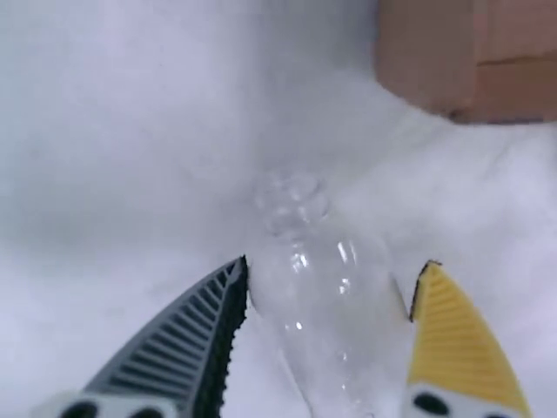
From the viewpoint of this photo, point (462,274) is 14 cm away.
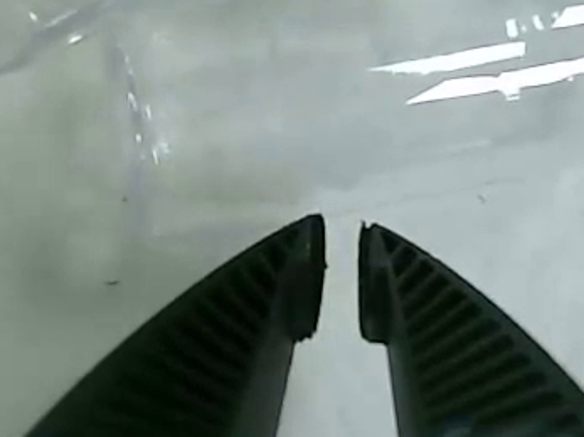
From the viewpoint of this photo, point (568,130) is 17 cm away.
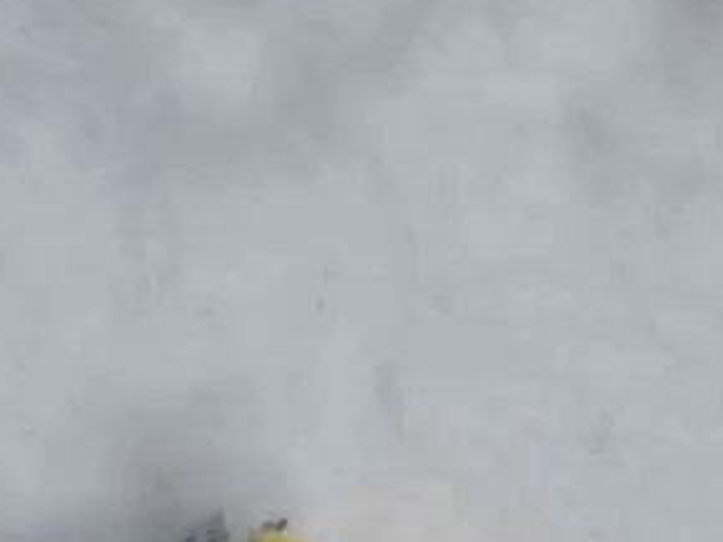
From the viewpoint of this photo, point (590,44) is 14 cm away.
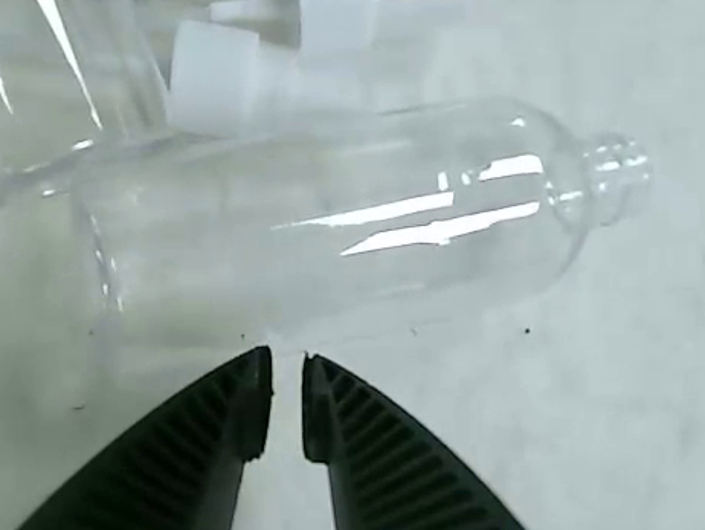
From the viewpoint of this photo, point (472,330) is 17 cm away.
